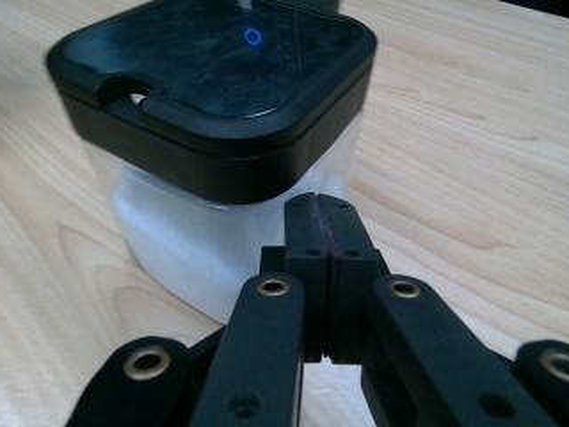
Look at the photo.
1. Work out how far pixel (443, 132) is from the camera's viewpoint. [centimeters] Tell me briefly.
About 23.1 centimeters.
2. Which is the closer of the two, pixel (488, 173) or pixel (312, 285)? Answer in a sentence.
That would be pixel (312, 285).
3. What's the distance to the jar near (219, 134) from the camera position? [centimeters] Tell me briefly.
About 8.7 centimeters from the camera.
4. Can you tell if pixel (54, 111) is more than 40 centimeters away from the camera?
No
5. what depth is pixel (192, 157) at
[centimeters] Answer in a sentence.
I'd estimate 9.2 centimeters.
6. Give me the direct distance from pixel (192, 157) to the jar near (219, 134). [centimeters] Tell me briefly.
roughly 1.0 centimeters
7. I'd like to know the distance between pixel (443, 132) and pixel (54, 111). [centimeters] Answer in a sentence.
The distance is about 23.6 centimeters.
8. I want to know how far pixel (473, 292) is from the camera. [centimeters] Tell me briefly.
Roughly 15.4 centimeters from the viewpoint.
